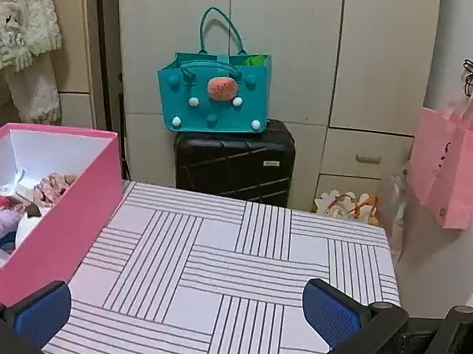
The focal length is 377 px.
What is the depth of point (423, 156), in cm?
92.1
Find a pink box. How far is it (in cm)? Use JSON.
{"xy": [55, 238], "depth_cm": 37.2}
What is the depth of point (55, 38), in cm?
110.1
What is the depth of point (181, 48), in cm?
109.4
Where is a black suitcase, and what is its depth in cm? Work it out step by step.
Pixel: (234, 161)
Edges: (173, 146), (294, 166)
Size in pixels = √((294 - 173)² + (166 - 146)²) = 123 px
Real size ≈ 34.9 cm
Depth = focal length · real size / size in pixels = 377 · 34.9 / 123 = 107.0 cm
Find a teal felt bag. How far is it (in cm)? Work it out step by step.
Pixel: (214, 87)
Edges: (161, 68), (271, 70)
Size in pixels = √((271 - 161)² + (70 - 68)²) = 110 px
Real size ≈ 28.7 cm
Depth = focal length · real size / size in pixels = 377 · 28.7 / 110 = 98.4 cm
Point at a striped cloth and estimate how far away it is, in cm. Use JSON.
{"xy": [232, 268], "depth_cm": 44.4}
